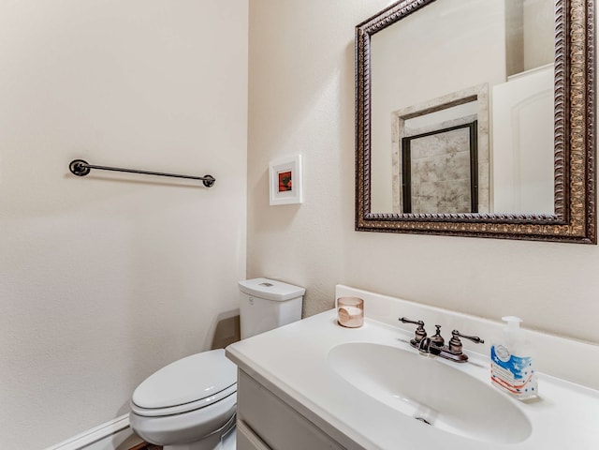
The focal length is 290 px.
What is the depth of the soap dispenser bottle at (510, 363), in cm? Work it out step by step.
Edge pixels: (506, 315), (522, 400)
Physical size ~ 18.7 cm
Size in the image = sqrt((522 - 506)**2 + (400 - 315)**2) = 86 px
Distance from the camera = focal length * physical size / size in the image = 290 * 18.7 / 86 = 63.1 cm
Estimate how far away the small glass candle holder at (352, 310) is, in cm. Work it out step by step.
Edge pixels: (349, 296), (349, 328)
Physical size ~ 10.9 cm
Size in the image = 328 - 296 = 32 px
Distance from the camera = focal length * physical size / size in the image = 290 * 10.9 / 32 = 98.8 cm
